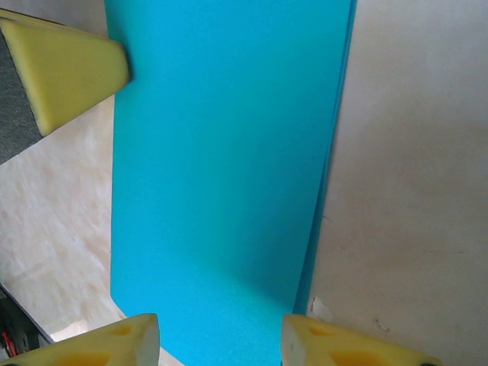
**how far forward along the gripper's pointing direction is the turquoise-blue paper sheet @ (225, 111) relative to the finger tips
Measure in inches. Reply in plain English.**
Looks like 1.4 inches.

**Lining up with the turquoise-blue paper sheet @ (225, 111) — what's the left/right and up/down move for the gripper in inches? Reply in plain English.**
Shift it 0.1 inches right and 2.1 inches up.

